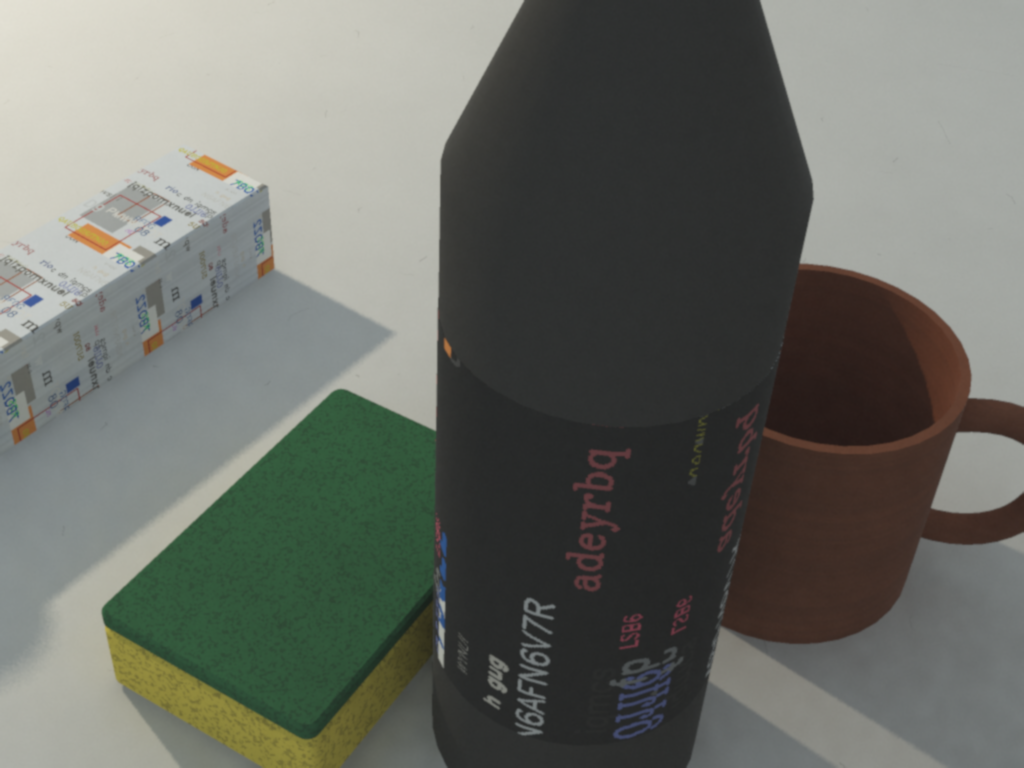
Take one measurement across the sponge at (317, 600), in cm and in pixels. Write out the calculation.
Actual size ≈ 7.9 cm
Endpoints: (220, 496), (402, 690)
Size in the image = √((402 − 220)² + (690 − 496)²) = 266 px
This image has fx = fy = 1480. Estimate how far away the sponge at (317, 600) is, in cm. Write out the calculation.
Depth = focal length × actual size ÷ size in the image = 1480 × 7.9 ÷ 266 = 44.0 cm
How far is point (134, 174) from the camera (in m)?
0.548
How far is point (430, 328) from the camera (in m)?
0.552
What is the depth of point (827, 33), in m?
0.735
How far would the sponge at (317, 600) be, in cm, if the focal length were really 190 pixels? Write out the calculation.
Depth = focal length × actual size ÷ size in the image = 190 × 7.9 ÷ 266 = 5.6 cm
